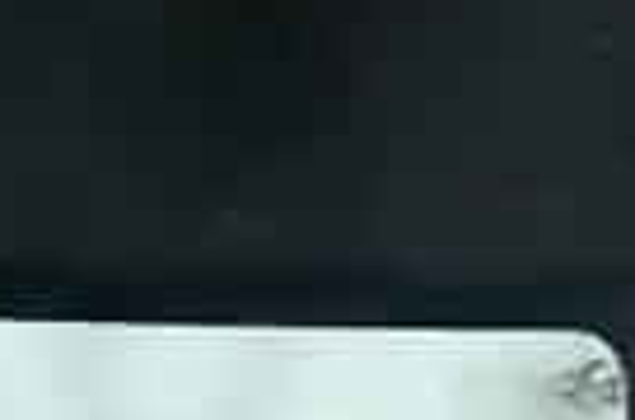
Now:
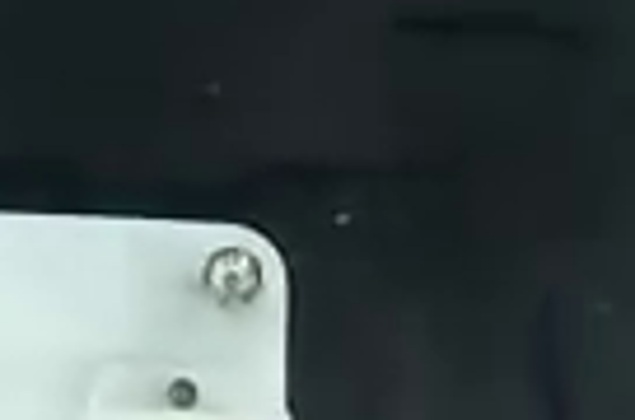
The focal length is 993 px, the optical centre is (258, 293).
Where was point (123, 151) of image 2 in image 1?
[469, 268]
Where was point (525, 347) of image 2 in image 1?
out of view
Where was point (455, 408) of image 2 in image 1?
out of view
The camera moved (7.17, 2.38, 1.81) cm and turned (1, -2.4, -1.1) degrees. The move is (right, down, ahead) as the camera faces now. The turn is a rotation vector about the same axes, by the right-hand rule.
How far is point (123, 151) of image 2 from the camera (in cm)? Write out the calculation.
Same point in image 1: (469, 268)
Lens distortion: small
Without the rotation = (469, 268) rotated by (-1, 2.4, 1.1) degrees = (513, 290)
Shift in x = 513 - 123 = 390 px
Pixels from centre = 513 - 258 = 255 px
Depth = (focal length * move right - pixels from centre * move ahead) / shift = (993 * 7.17 - 255 * 1.81) / 390 = (7119.81 - 461.55) / 390 = 6658.26 / 390 = 17.1 cm
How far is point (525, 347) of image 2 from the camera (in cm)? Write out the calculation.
Same point in image 1: out of view, so can't triangulate
Depth by eye ≈ 16.6 cm
